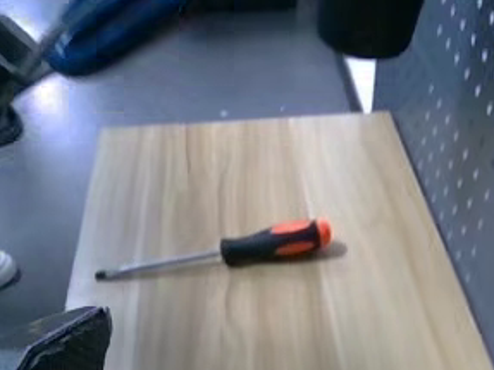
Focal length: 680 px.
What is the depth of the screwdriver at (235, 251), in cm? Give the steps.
Real span ≈ 18.1 cm
Opposite edges: (97, 279), (332, 232)
Span in the image = sqrt((332 - 97)^2 + (279 - 232)^2) = 240 px
Distance from the camera = focal length * real span / span in the image = 680 * 18.1 / 240 = 51.3 cm
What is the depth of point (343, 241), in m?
0.536
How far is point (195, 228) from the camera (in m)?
0.556
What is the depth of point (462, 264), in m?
0.495
